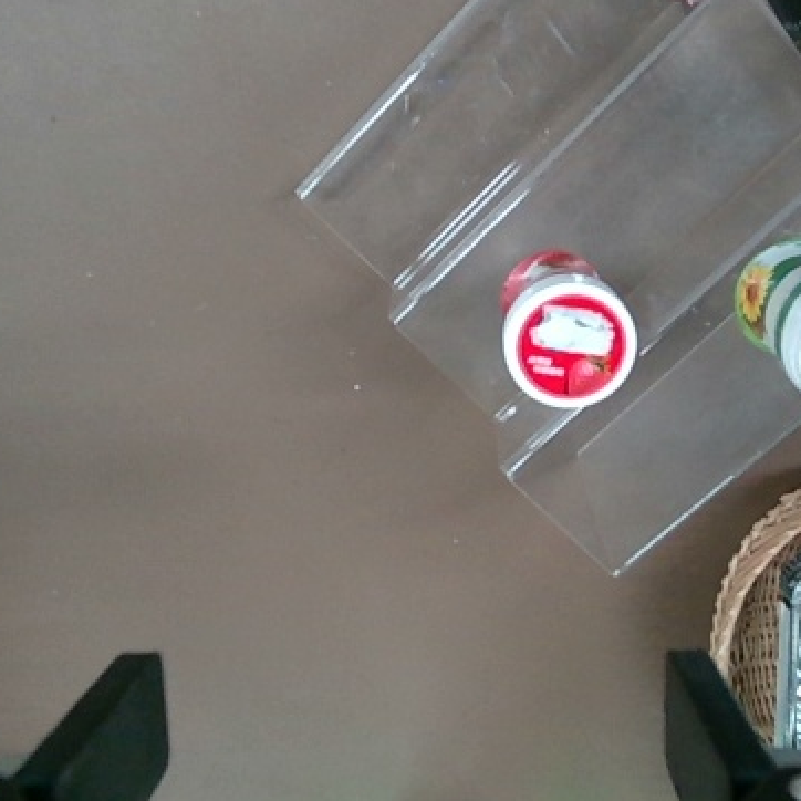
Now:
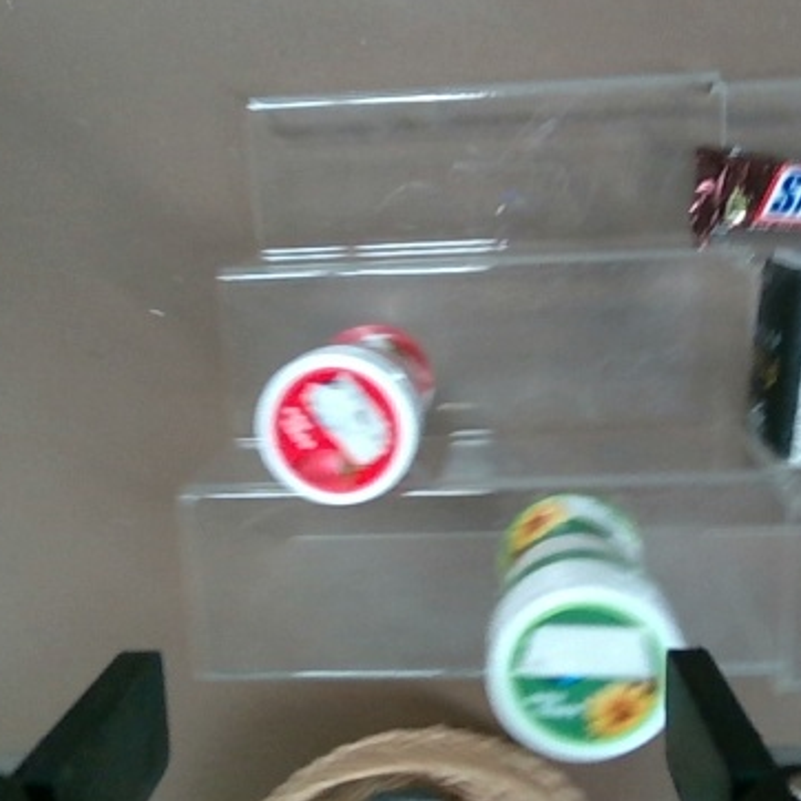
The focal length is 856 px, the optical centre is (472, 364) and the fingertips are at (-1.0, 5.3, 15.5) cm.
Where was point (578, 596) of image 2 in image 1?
out of view
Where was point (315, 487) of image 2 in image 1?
[589, 394]
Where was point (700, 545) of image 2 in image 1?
out of view
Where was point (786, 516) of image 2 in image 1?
out of view
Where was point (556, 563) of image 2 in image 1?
[795, 300]
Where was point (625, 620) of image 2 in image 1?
out of view
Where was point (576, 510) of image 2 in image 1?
[772, 260]
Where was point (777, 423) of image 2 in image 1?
out of view
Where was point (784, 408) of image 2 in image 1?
out of view
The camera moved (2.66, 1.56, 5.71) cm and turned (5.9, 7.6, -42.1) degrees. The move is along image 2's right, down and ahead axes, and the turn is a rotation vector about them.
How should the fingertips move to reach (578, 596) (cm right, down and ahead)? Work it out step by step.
In image 1: out of view, so can't triangulate
Depth by eye: about 23.4 cm
Right of the camera = (x - centre x) * depth / focal length = (578 - 472) * 23.4 / 856 = 2.9 cm
Down from the camera = (y - centre y) * depth / focal length = (596 - 364) * 23.4 / 856 = 6.3 cm
From the fingertips = (right, down, depth) - fingertips = (2.9, 6.3, 23.4) - (-1.0, 5.3, 15.5) = (3.9, 1.0, 7.9) cm
Would the fingertips close on that exact spot? no
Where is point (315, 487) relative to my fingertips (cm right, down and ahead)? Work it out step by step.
In image 1: (589, 394)
Lens distortion: small
Without the rotation = (589, 394) rotated by (-5.9, -7.6, 42.1) degrees = (404, 506)
Disparity in x = 404 - 315 = 89 px
Pixels from centre = 404 - 472 = -68 px
Depth = (focal length * move right - pixels from centre * move ahead) / disparity = (856 * 2.66 - (-68) * 5.71) / 89 = (2276.96 - (-388.28)) / 89 = 2665.24 / 89 = 29.9 cm
Right of the camera = (x - centre x) * depth / focal length = (315 - 472) * 29.9 / 856 = -5.5 cm
Down from the camera = (y - centre y) * depth / focal length = (487 - 364) * 29.9 / 856 = 4.3 cm
From the fingertips = (right, down, depth) - fingertips = (-5.5, 4.3, 29.9) - (-1.0, 5.3, 15.5) = (-4.5, -1.0, 14.4) cm
Would the fingertips close on that exact spot? no
